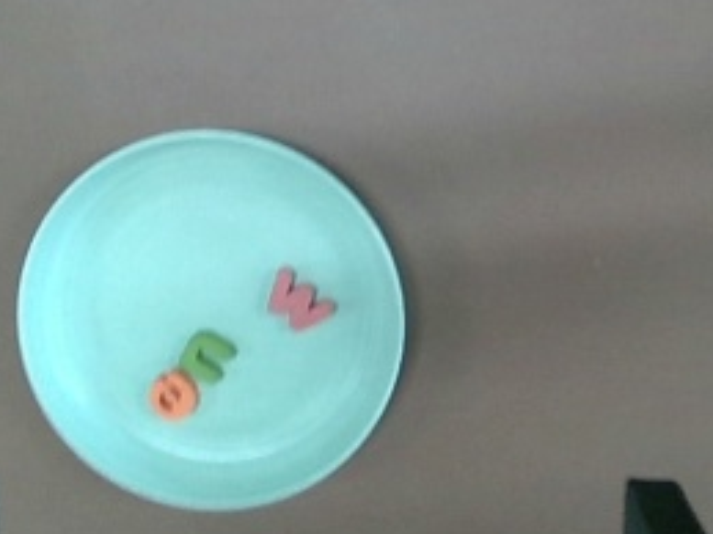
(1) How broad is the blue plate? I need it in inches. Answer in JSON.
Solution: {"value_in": 7.8}
